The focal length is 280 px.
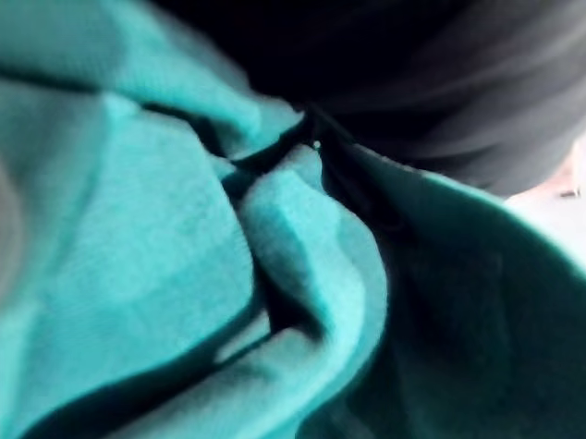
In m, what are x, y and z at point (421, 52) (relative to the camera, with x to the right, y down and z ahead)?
(0.029, -0.038, 0.064)

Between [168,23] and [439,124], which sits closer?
[168,23]

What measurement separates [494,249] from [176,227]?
2.04 inches

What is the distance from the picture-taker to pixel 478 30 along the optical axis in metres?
0.060

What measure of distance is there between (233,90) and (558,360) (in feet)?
0.219

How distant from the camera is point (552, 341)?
0.126 ft

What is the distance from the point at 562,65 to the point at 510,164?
0.033 meters

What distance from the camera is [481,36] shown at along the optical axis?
0.198 ft

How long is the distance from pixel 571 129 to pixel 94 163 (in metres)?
0.126

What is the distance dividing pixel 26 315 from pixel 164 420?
0.020 m

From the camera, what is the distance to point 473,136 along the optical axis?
3.14 inches

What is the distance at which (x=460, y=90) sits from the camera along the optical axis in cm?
7.0

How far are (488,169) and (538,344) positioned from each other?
7.2 cm

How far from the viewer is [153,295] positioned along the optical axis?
0.120 ft

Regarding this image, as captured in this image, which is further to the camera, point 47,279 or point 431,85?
point 431,85

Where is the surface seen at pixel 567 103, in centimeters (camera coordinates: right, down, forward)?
(7.9, -3.3, 7.8)

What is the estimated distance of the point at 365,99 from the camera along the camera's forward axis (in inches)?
2.80

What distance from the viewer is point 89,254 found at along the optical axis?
0.034 m

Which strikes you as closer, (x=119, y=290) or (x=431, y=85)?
(x=119, y=290)

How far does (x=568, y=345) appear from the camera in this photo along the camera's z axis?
4.1 cm

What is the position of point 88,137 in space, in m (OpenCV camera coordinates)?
(-0.025, -0.010, 0.036)
